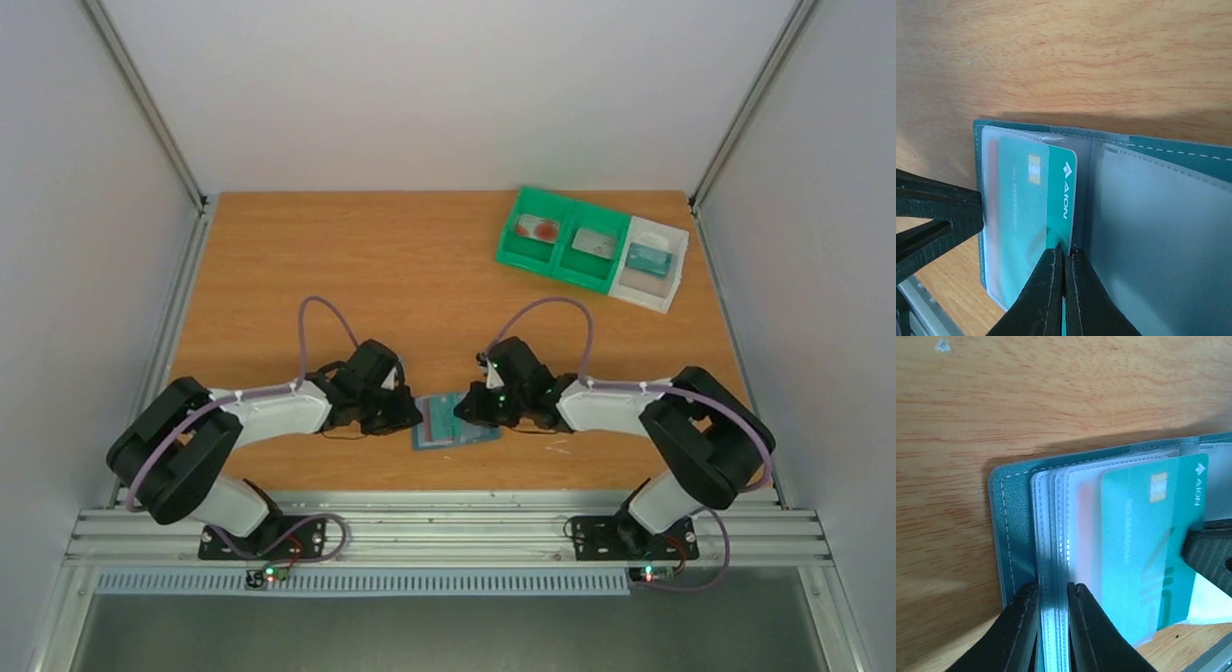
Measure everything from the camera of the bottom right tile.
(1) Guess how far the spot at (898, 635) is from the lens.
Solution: 7.6 centimeters.
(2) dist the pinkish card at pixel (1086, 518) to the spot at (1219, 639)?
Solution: 23.8 centimeters.
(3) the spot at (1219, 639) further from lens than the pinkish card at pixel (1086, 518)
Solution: Yes.
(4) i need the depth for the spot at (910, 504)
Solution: 6.9 centimeters.
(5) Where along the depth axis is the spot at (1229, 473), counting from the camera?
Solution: 12.9 centimeters.
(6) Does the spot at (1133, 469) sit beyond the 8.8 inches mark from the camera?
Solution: No.
